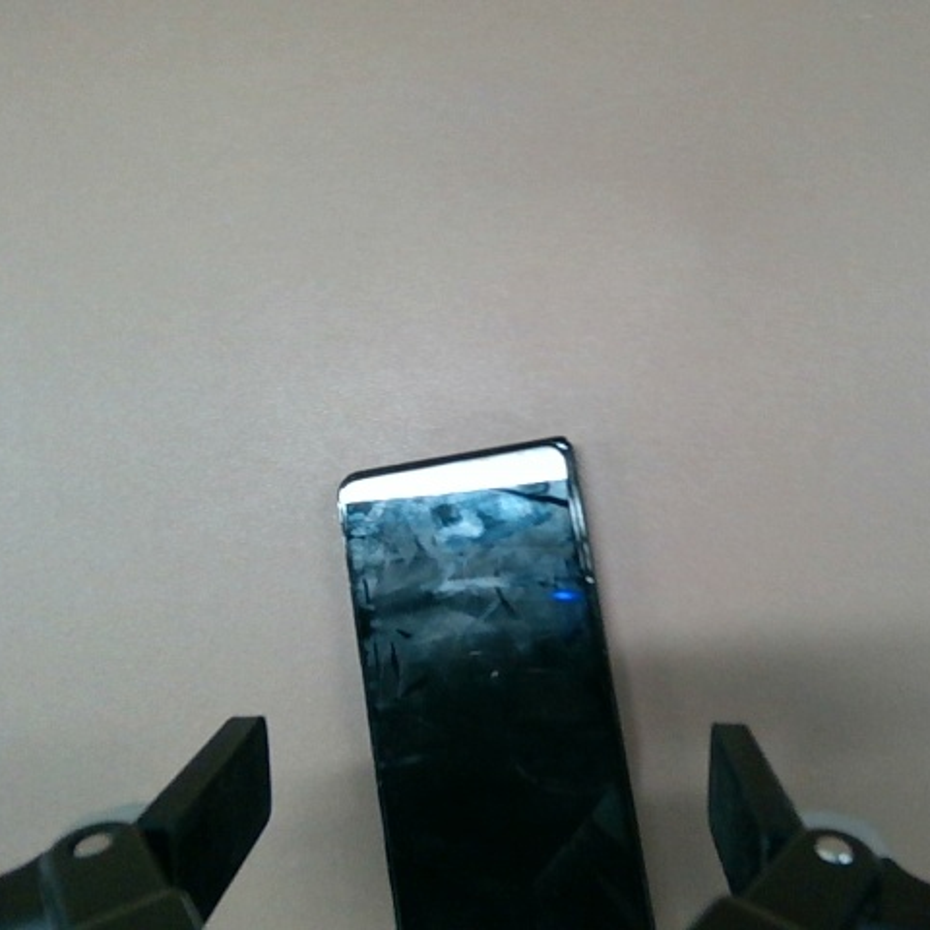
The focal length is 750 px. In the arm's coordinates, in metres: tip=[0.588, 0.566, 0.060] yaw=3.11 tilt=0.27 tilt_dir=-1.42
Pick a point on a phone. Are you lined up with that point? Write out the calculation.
Phone: pixel (498, 756)
Where the gripper would land: (514, 704)
Error right in the picture ~ -0.005 m
Error up in the picture ~ -0.015 m
Picture right, in the arm's axes = (cos(yaw), sin(yaw)) = (cos(3.11), sin(3.11)) = (-1.000, 0.032)
Picture up, in the arm's axes = (-sin(yaw), cos(yaw)) = (-0.032, -1.000)
Move = error right * picture right + error up * picture up = -0.005 * (-1.000, 0.032) + (-0.015) * (-0.032, -1.000) = (0.005, 0.015) m
Target = tip + move = (0.588, 0.566) + (0.005, 0.015) = (0.593, 0.581) m
Distance to move = sqrt(0.005**2 + 0.015**2) = 0.016 m
Lined up (within 0.02 m)? 0.016 < 0.02, so yes
